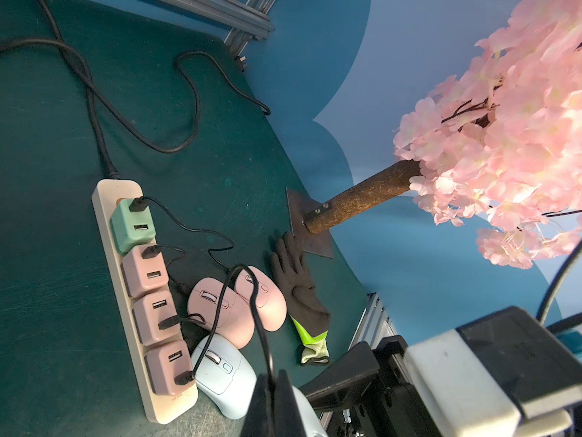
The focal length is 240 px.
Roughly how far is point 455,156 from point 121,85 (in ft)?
1.497

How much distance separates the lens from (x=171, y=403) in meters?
0.221

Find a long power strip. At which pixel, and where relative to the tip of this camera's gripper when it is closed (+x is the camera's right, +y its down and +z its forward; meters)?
(161, 404), offset (-0.118, 0.111, 0.124)

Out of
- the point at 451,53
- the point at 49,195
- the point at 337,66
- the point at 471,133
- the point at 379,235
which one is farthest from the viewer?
the point at 379,235

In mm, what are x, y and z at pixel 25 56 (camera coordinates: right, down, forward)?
(-299, -171, 265)

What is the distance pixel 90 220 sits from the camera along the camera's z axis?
0.826ft

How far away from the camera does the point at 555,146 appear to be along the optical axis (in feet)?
0.663

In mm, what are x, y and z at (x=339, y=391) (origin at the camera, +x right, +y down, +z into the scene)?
(35, 116, 170)

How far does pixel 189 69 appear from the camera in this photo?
1.494 ft

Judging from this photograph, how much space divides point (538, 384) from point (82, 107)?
437mm

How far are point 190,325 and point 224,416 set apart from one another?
11.1 cm

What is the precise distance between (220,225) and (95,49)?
281 millimetres

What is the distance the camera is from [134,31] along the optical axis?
39.2 cm

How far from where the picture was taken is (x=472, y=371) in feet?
0.317

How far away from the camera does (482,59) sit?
10.60 inches

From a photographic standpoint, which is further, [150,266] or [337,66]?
[337,66]

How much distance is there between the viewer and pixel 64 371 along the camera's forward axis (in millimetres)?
194

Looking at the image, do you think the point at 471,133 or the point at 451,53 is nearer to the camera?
the point at 471,133
